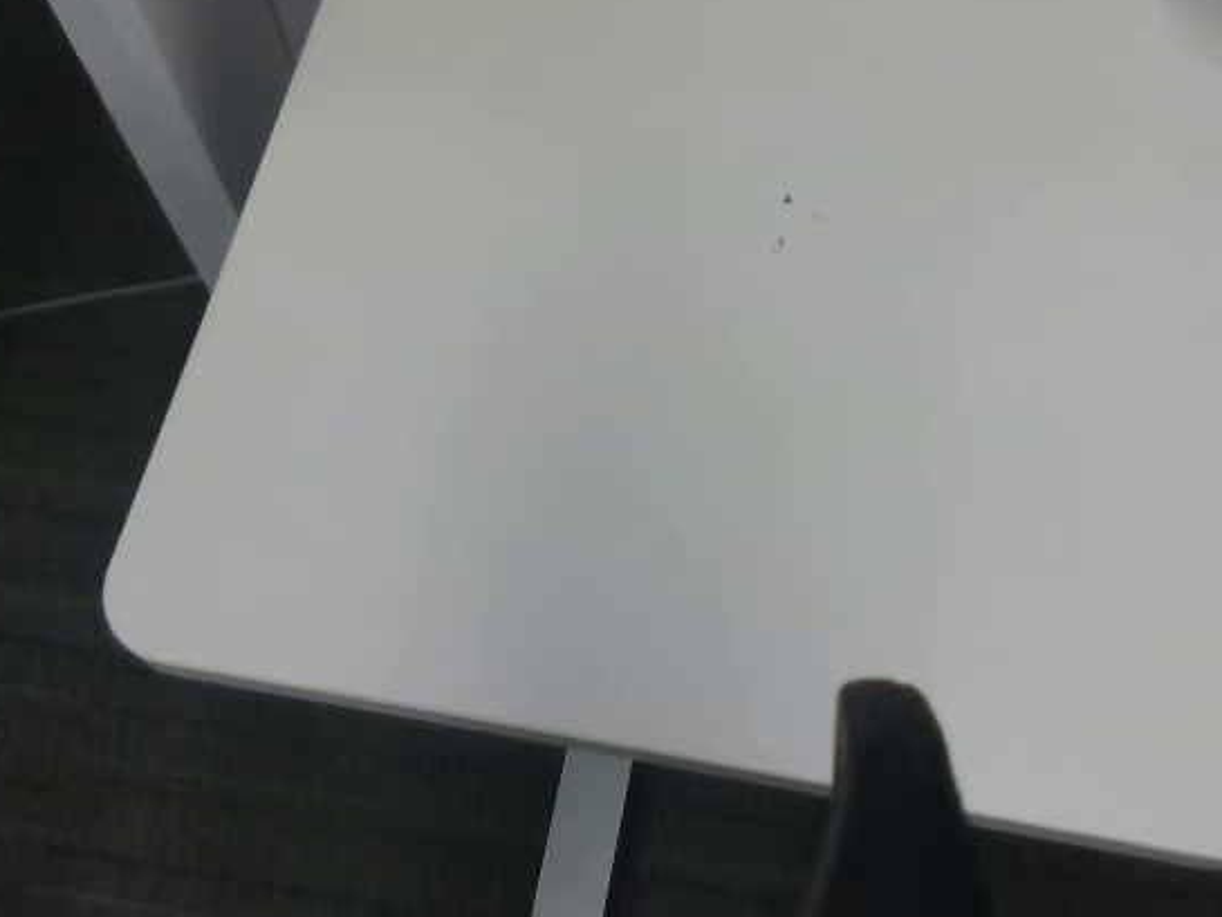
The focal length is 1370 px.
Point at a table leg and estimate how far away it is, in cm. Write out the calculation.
Location: (586, 841)
Edges: (545, 843), (615, 857)
Apparent size = √((615 − 545)² + (857 − 843)²) = 71 px
Actual size ≈ 7.2 cm
Distance = focal length × actual size ÷ apparent size = 1370 × 7.2 ÷ 71 = 138.9 cm
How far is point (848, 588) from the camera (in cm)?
49.5
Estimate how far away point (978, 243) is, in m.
0.55
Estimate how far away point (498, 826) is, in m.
1.40
